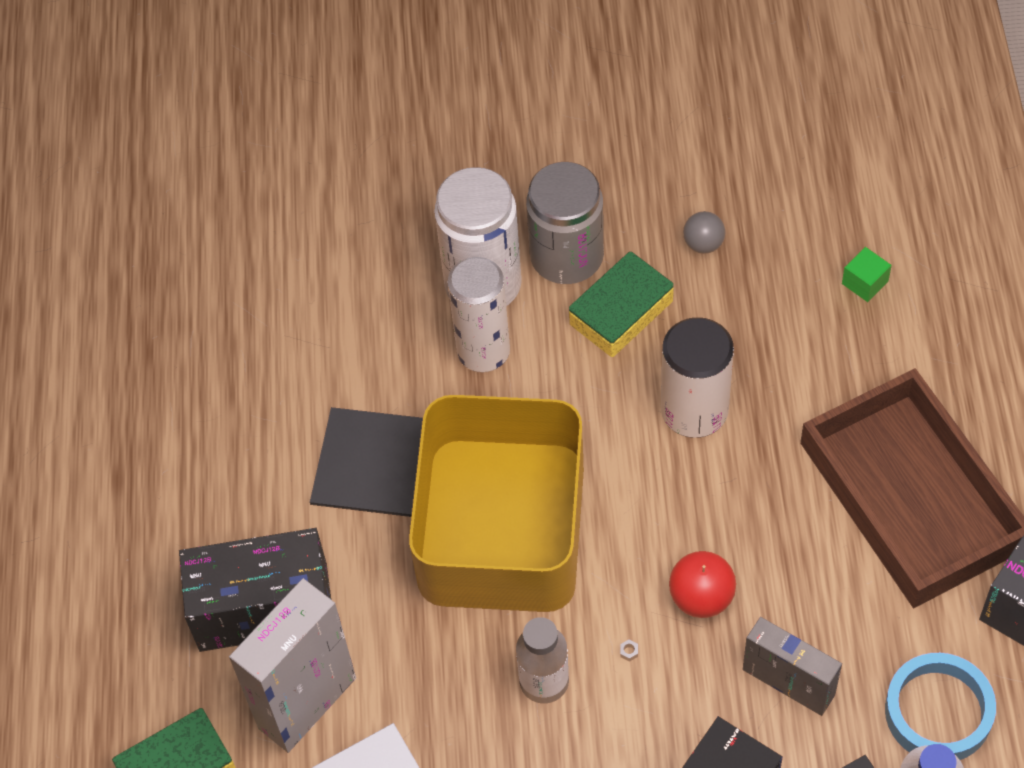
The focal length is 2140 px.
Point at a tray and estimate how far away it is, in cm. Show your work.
Position in the image: (914, 487)
Endpoints: (855, 397), (977, 575)
Apparent size = √((977 − 855)² + (575 − 397)²) = 216 px
Actual size ≈ 20.4 cm
Depth = focal length × actual size / apparent size = 2140 × 20.4 / 216 = 202.1 cm
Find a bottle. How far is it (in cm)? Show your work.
Position in the image: (542, 661)
Endpoints: (517, 662), (567, 657)
Apparent size = √((567 − 517)² + (662 − 657)²) = 50 px
Actual size ≈ 4.4 cm
Depth = focal length × actual size / apparent size = 2140 × 4.4 / 50 = 188.3 cm
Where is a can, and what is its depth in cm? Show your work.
Position in the image: (479, 314)
Endpoints: (452, 317), (506, 312)
Apparent size = √((506 − 452)² + (317 − 312)²) = 54 px
Actual size ≈ 5.2 cm
Depth = focal length × actual size / apparent size = 2140 × 5.2 / 54 = 206.1 cm
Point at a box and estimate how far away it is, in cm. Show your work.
Position in the image: (791, 666)
Endpoints: (746, 639), (835, 691)
Apparent size = √((835 − 746)² + (691 − 639)²) = 103 px
Actual size ≈ 8.9 cm
Depth = focal length × actual size / apparent size = 2140 × 8.9 / 103 = 184.9 cm
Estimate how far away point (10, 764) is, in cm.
193.9
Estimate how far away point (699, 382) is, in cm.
197.9
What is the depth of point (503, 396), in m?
2.108
